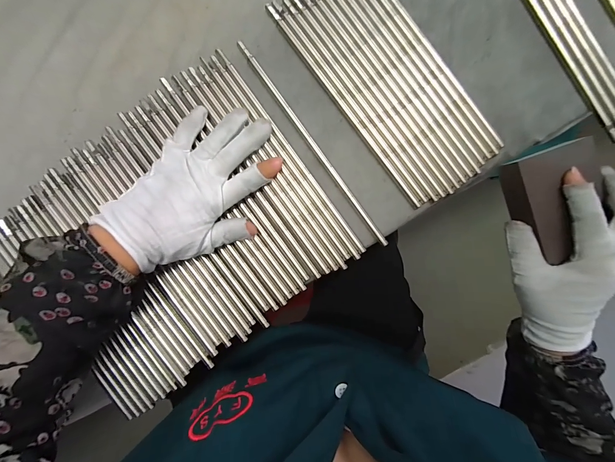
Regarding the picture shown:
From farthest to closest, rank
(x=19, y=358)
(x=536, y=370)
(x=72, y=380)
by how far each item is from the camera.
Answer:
(x=536, y=370), (x=72, y=380), (x=19, y=358)

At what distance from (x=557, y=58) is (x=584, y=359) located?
27.1 centimetres

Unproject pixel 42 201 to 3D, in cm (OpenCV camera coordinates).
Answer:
(-26.1, -2.9, 28.5)

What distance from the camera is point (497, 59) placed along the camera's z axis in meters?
0.269

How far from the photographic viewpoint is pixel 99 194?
0.281 m

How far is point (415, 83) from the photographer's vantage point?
0.269 metres

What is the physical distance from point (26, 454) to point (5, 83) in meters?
0.334

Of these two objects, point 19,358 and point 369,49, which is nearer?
point 19,358

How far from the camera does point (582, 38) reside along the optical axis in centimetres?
26.8

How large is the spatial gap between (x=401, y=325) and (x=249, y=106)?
0.359 m

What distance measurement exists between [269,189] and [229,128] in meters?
0.065

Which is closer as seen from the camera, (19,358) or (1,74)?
(19,358)

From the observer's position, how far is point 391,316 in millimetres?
426

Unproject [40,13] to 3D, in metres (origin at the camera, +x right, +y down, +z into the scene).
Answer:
(-0.264, -0.214, 0.286)

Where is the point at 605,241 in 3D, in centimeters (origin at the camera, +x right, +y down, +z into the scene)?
(21.8, 0.8, 21.2)

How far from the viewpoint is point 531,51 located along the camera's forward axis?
270 mm

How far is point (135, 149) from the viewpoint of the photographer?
28.3cm

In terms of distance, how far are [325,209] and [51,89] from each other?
0.987 feet

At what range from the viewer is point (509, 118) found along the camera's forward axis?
269 millimetres

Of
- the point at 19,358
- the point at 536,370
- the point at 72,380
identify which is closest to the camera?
the point at 19,358

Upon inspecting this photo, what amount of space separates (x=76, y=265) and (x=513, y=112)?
1.254 ft

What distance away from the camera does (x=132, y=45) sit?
11.16 inches
